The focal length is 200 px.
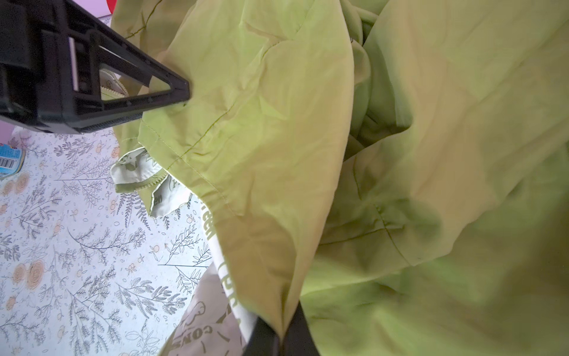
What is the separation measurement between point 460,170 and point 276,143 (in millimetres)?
146

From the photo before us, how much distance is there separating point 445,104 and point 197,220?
277 mm

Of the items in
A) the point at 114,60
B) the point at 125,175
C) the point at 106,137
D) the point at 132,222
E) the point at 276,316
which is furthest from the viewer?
the point at 106,137

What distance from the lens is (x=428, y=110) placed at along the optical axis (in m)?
0.158

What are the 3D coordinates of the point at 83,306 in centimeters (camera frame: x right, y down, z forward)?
(-26.6, 16.6, 26.6)

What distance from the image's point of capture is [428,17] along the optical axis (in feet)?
0.561

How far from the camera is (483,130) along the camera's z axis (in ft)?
0.534

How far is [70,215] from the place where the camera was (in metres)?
0.319

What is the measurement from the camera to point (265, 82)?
0.536 feet

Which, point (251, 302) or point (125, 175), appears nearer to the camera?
point (251, 302)

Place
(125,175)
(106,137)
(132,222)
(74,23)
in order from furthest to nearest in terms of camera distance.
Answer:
(106,137) > (132,222) > (125,175) > (74,23)

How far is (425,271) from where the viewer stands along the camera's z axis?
165 millimetres

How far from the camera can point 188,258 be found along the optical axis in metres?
0.240

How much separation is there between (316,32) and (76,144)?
17.82 inches

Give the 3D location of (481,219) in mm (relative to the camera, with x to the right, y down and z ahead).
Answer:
(164, 35, 162)

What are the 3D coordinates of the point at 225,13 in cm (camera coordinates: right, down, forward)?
(-4.8, -12.9, 17.1)

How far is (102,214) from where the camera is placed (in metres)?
0.299

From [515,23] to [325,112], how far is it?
17.9 centimetres

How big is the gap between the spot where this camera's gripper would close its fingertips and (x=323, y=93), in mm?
124

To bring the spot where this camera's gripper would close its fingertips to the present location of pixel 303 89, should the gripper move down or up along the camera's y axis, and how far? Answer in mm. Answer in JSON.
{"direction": "up", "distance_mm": 113}

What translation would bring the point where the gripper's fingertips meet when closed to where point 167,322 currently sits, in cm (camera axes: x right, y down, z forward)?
(-12.8, 10.8, 13.2)

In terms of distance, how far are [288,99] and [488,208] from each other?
6.88 inches

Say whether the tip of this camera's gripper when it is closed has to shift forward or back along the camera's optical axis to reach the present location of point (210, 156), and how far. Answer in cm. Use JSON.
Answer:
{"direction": "forward", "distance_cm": 7.0}

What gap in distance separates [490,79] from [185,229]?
33.7 cm

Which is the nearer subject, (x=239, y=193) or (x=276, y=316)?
(x=276, y=316)

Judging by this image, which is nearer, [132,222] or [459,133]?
[459,133]

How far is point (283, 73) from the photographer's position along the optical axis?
6.36 inches
